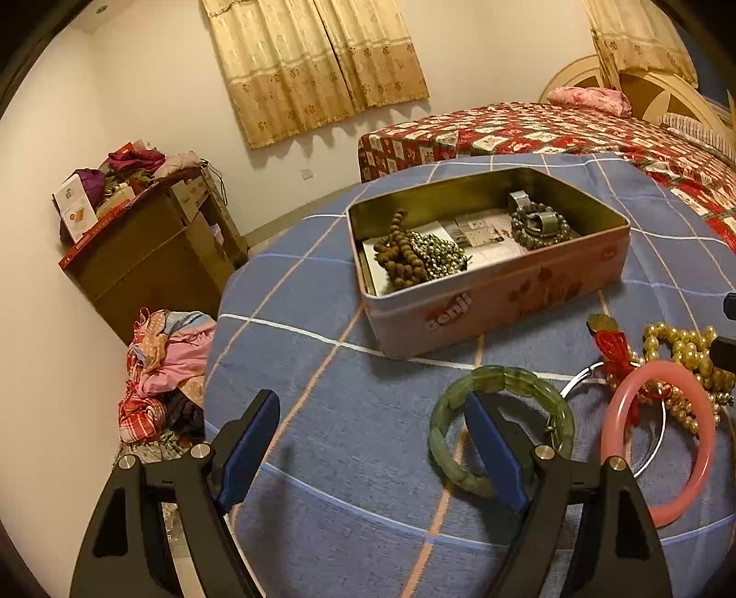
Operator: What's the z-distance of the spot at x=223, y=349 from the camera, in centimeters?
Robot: 20.5 cm
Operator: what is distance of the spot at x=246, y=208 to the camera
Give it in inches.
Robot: 75.5 in
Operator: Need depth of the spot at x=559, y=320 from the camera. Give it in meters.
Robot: 0.149 m
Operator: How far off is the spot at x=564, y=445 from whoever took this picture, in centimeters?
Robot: 8.6 cm
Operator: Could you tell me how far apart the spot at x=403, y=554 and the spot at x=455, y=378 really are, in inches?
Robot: 3.7 in
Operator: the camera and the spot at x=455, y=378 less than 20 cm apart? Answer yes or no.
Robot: yes
